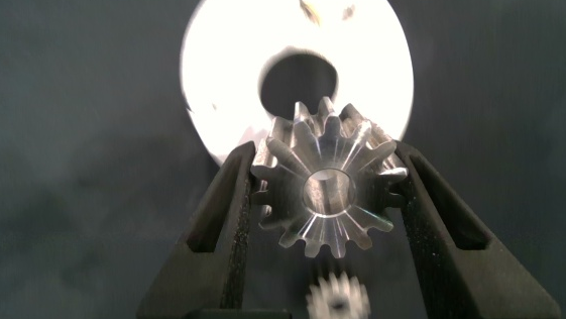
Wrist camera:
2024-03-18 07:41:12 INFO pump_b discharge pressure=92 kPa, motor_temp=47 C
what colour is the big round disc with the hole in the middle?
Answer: the disc is white.
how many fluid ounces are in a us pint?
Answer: 16 fluid ounces
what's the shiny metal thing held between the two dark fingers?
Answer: a metal gear
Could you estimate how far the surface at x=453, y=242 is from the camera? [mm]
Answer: 76 millimetres
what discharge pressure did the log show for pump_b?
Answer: the log showed a discharge pressure of 92 kPa.
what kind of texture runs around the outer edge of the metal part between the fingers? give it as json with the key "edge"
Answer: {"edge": "toothed"}
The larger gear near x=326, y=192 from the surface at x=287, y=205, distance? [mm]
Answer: 13 millimetres
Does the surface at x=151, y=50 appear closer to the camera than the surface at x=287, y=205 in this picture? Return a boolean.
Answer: false
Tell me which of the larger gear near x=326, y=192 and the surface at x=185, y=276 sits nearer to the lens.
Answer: the surface at x=185, y=276
